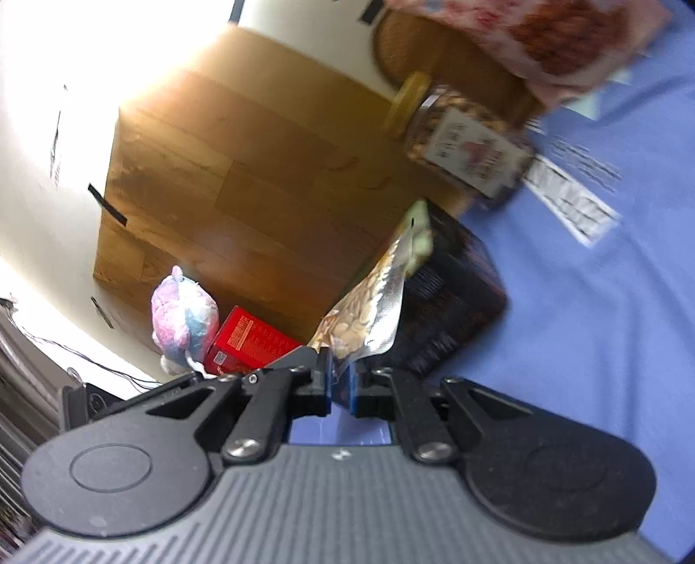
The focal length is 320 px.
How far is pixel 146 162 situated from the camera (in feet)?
1.446

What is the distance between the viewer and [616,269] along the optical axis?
13.9cm

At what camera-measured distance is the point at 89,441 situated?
46 mm

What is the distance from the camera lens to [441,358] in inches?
10.52

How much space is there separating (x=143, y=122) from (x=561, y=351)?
1.903 feet

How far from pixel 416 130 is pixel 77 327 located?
1.042m

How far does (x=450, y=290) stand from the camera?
230 millimetres

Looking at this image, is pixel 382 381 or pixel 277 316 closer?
pixel 382 381

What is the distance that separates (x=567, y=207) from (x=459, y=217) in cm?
20.6

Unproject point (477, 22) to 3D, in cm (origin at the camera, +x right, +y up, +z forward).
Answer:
(14.0, 26.0, 22.7)

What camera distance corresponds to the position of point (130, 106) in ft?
1.265

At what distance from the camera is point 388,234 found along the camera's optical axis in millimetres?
479

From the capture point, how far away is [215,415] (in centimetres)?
6.9

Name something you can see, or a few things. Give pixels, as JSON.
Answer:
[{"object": "foil packet", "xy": [369, 316]}]

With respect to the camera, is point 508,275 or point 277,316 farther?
point 277,316

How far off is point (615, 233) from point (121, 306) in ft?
2.849

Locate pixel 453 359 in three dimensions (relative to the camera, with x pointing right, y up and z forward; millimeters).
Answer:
(100, -70, 262)
